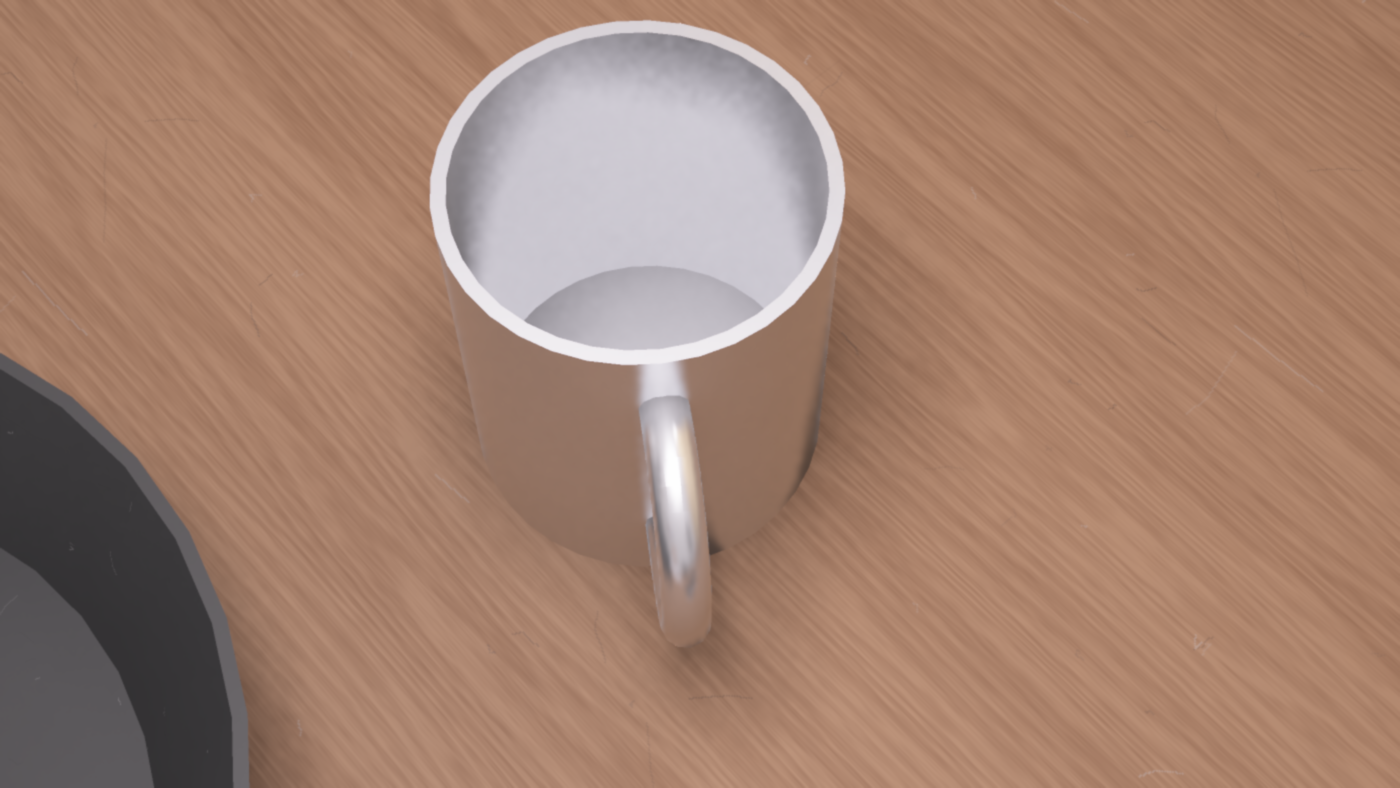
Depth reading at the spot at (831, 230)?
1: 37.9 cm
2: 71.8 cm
1
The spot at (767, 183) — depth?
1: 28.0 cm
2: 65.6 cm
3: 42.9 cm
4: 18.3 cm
3
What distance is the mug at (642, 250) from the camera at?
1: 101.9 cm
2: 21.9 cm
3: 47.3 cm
3
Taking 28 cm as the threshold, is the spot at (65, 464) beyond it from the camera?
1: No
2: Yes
2
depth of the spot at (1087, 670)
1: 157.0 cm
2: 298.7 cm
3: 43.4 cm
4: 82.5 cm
3
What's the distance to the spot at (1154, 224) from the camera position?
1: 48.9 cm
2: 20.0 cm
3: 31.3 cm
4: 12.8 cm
1
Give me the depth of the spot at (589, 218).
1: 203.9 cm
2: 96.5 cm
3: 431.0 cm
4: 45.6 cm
4
